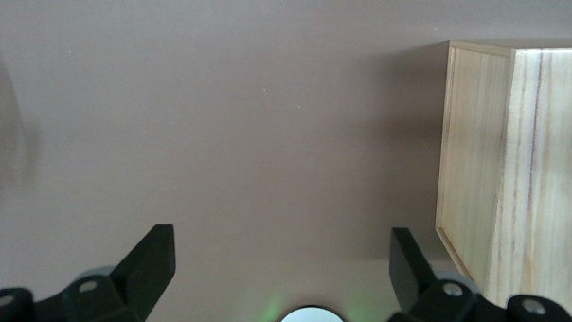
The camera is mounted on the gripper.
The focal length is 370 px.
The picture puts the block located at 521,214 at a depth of 43.9 cm.
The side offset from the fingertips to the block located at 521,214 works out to 27.0 cm right.
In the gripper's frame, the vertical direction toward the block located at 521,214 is down.
